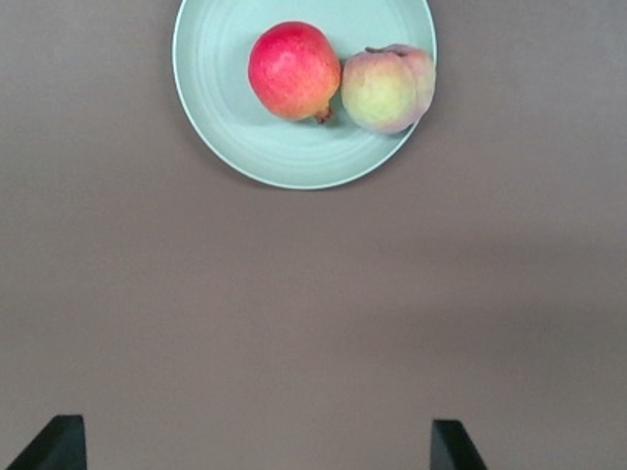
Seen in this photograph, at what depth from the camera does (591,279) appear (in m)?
0.575

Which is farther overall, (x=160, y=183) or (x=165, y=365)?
(x=165, y=365)

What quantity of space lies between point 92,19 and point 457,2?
32.4 centimetres

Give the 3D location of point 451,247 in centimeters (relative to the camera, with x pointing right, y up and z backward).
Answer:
(13.1, -1.1, -56.4)

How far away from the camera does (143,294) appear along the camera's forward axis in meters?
0.563

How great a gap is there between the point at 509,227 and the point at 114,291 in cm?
38.1

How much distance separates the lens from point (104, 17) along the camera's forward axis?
0.509 m

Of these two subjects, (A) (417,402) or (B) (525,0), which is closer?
(B) (525,0)

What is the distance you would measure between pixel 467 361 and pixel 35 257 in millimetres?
430

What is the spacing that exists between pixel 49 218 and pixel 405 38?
365mm

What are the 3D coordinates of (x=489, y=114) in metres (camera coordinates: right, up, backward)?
(0.161, 0.111, -0.540)

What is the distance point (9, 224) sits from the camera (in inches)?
21.39

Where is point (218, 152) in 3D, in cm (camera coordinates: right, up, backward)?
(-8.4, 7.3, -51.7)

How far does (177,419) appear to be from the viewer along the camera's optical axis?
1.937 ft

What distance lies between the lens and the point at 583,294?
0.578 m

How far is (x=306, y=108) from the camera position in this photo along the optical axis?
482mm

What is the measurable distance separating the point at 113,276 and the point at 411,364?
0.302 m

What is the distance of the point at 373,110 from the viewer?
0.463m

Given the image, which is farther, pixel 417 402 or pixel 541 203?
pixel 417 402

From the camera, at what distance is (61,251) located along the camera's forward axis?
55.1 cm

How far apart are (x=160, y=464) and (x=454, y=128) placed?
0.442m
